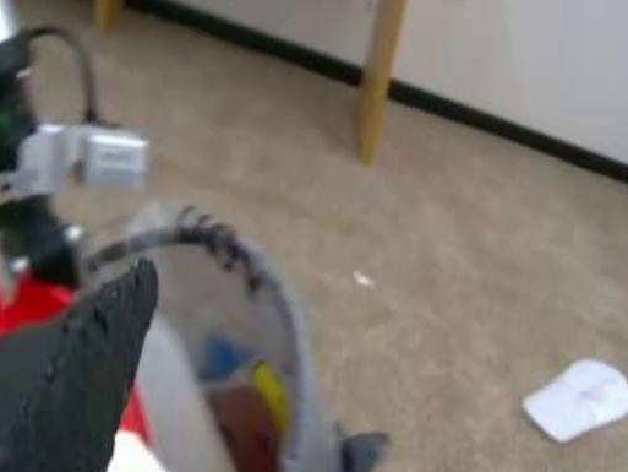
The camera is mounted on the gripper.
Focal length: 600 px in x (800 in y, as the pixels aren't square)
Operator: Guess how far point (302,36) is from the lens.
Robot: 188.0 centimetres
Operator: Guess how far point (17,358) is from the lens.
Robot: 8.6 centimetres
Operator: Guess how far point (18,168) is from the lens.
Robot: 39.0 centimetres
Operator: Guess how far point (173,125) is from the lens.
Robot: 138.7 centimetres
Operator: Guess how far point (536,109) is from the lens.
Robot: 192.1 centimetres
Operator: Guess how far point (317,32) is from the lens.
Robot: 187.5 centimetres
